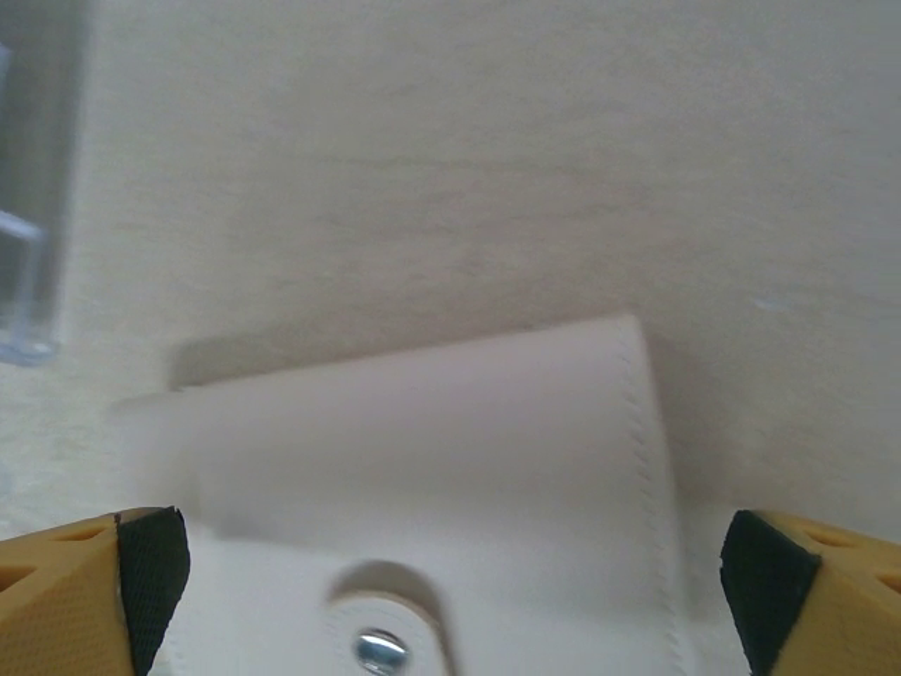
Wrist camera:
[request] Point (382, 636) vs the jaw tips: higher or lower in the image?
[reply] Point (382, 636) is lower in the image.
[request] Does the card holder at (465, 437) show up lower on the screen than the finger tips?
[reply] No.
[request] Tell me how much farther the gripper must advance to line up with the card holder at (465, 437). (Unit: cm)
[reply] 1.7 centimetres or so.
